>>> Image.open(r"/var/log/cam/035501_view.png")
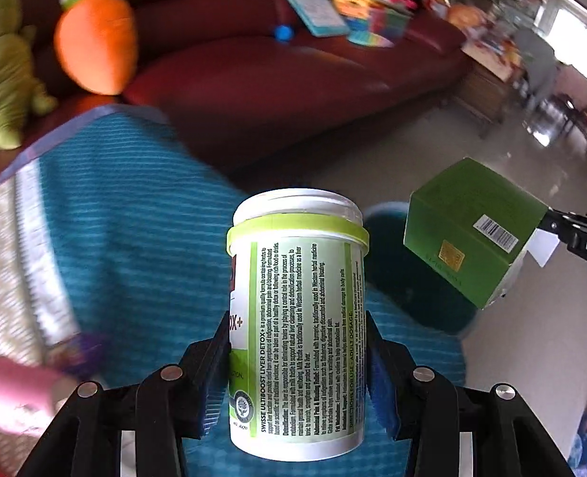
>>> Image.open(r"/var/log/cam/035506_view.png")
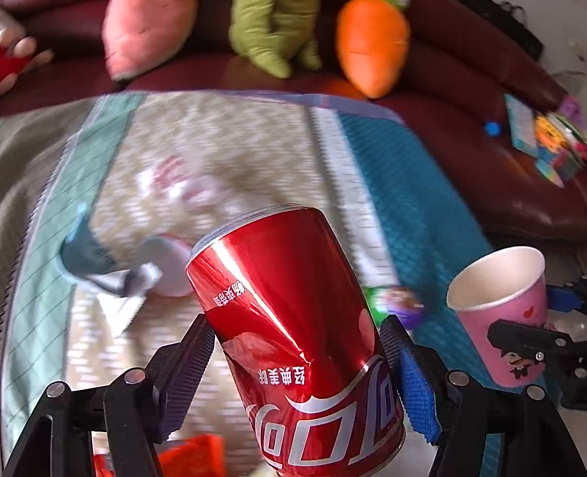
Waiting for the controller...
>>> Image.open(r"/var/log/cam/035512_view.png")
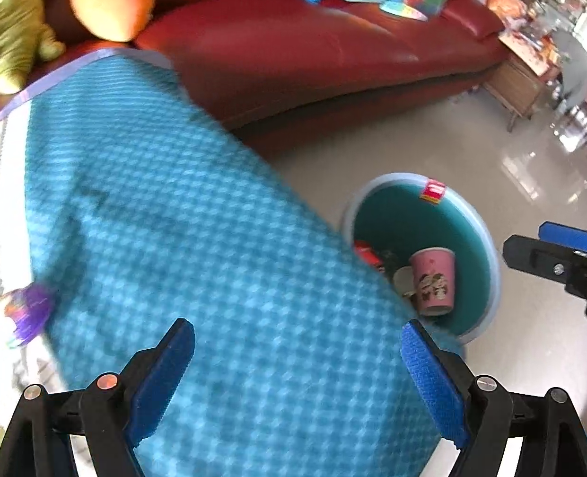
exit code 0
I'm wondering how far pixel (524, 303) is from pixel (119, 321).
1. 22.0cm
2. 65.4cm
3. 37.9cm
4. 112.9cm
4. 112.9cm
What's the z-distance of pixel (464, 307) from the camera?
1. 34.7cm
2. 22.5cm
1. 34.7cm
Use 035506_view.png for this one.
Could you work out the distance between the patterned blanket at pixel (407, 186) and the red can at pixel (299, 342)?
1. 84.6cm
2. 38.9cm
2. 38.9cm
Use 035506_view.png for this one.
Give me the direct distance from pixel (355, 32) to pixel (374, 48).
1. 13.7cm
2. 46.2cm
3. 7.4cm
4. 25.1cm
3. 7.4cm
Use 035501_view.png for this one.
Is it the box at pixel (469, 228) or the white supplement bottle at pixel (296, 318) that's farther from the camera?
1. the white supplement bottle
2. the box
2. the box
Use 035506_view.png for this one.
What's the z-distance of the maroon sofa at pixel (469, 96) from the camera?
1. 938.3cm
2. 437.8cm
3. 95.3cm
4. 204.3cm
3. 95.3cm
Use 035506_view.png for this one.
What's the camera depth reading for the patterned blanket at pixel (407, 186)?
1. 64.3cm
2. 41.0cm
2. 41.0cm
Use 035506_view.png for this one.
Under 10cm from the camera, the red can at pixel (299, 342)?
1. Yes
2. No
1. Yes
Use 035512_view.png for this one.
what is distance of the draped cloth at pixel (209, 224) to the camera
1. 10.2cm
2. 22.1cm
2. 22.1cm
